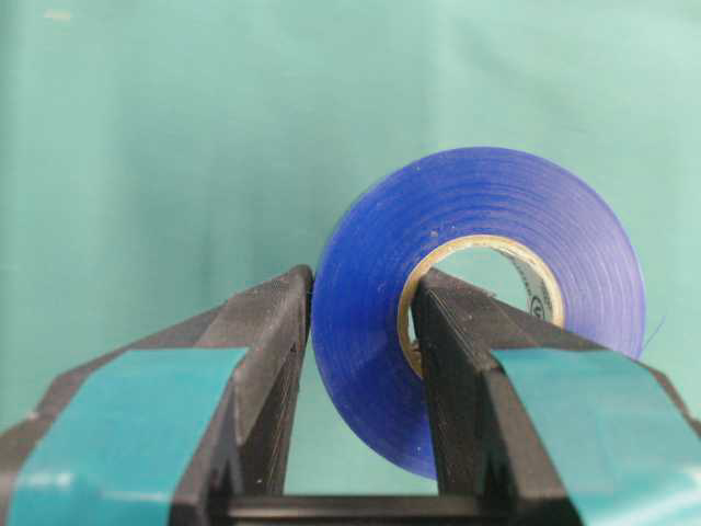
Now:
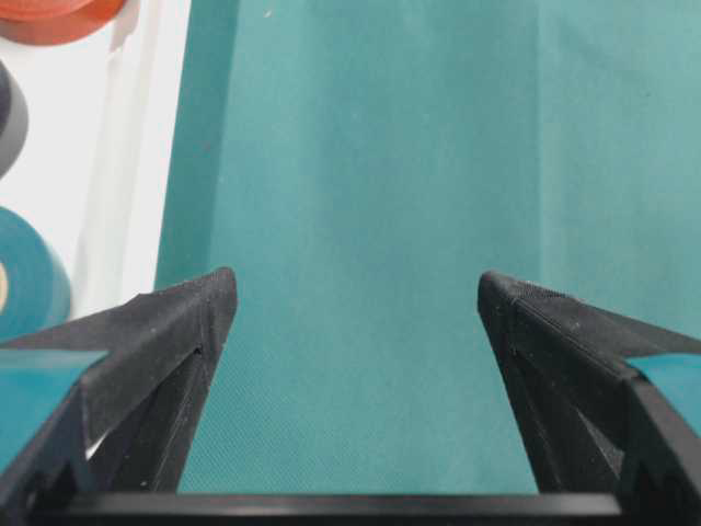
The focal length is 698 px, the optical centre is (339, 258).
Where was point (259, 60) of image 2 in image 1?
[63, 97]
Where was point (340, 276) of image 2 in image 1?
hidden
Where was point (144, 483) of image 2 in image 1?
on the gripper
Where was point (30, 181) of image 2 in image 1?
out of view
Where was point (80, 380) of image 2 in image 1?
on the gripper
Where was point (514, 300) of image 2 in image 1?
on the gripper
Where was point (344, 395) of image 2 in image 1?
out of view
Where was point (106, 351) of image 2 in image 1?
on the gripper
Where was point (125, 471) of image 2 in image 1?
on the gripper
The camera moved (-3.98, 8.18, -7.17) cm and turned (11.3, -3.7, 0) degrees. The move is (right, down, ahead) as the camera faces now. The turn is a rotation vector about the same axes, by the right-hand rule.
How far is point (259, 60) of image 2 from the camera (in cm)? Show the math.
Match in image 1: (63, 97)
Lens distortion: small
Corrected for the turn = (63, 97) rotated by (-11.3, 3.7, 0) degrees = (120, 239)
Shift in y = 239 - 60 = 179 px
Pixels from centre = 239 - 258 = -19 px
Depth = (focal length × move down - pixels from centre × move ahead) / shift = (698 × 8.18 - (-19) × (-7.17)) / 179 = (5709.64 - 136.23) / 179 = 5573.41 / 179 = 31.1 cm
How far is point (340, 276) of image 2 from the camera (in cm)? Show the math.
Match in image 1: hidden, so can't triangulate
Depth by eye ≈ 28.6 cm
